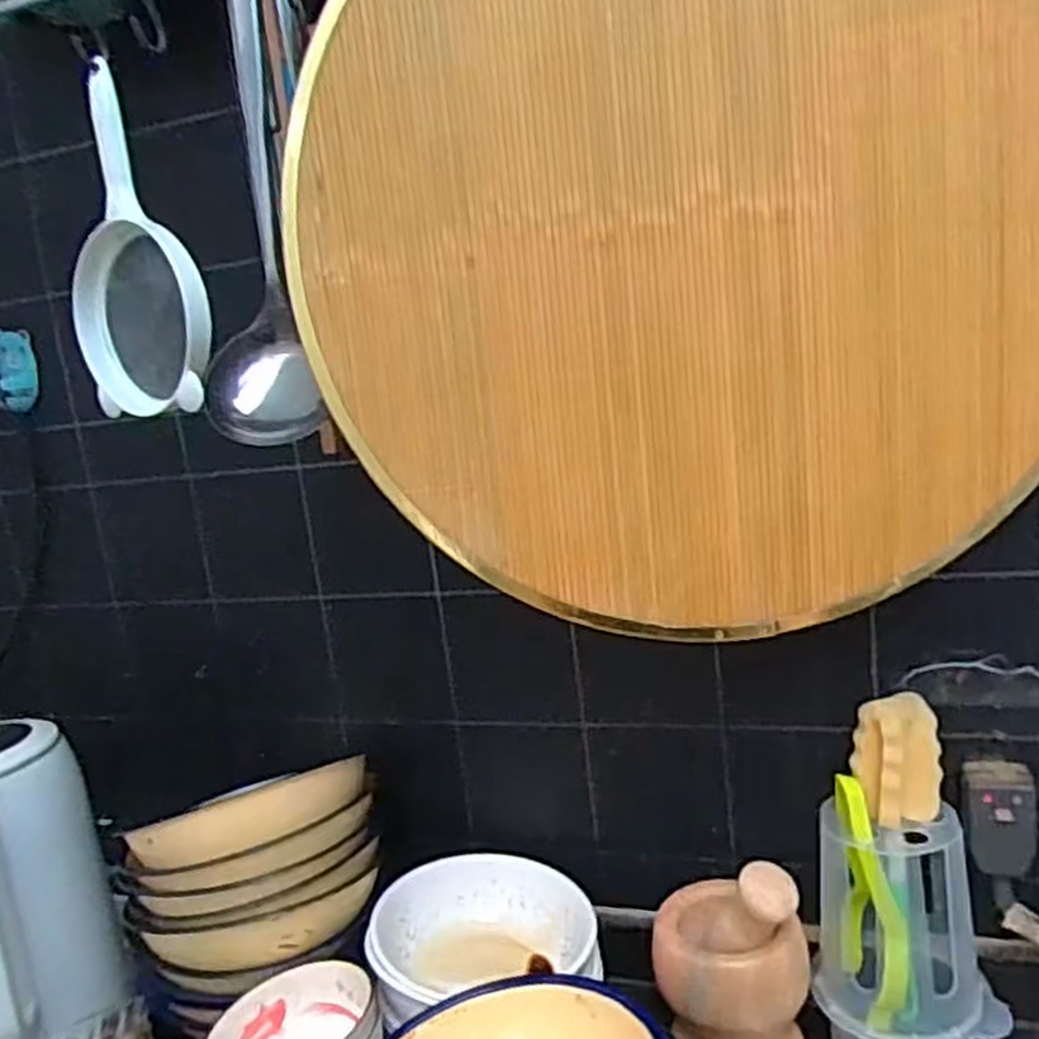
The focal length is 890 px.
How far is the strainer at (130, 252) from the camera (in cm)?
57.9
